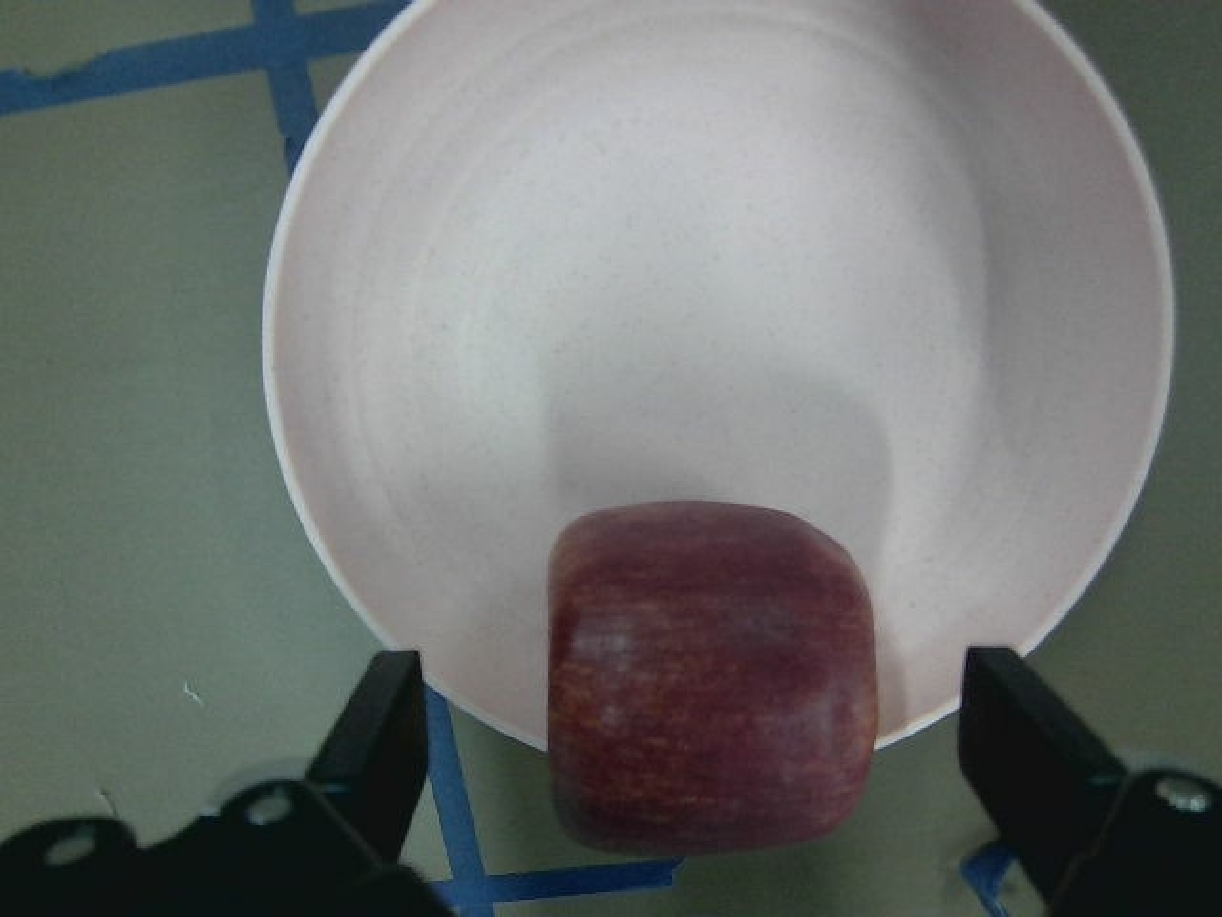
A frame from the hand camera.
Does the apple fit in 10 cm of space side to side?

Yes

